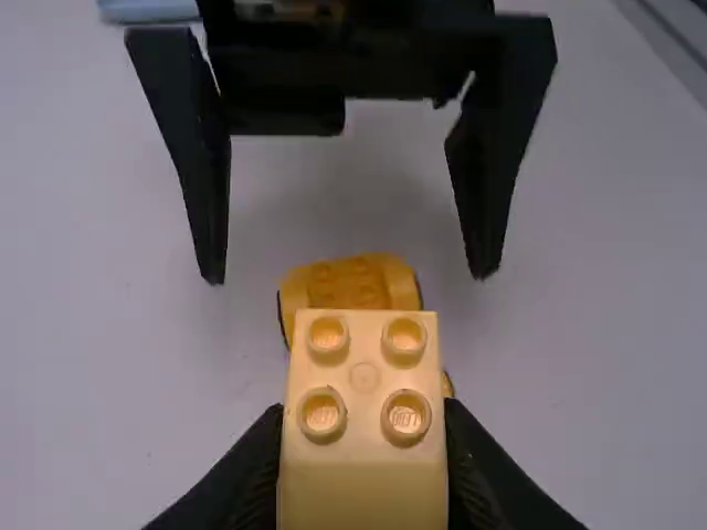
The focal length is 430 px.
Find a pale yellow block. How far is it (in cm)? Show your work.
Position in the image: (365, 449)
Edges: (284, 419), (443, 419)
Size in the image = 443 - 284 = 159 px
Actual size: about 3.1 cm
Depth = focal length * actual size / size in the image = 430 * 3.1 / 159 = 8.4 cm
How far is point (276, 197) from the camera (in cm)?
25.5
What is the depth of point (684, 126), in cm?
28.3
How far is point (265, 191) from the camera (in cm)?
25.8
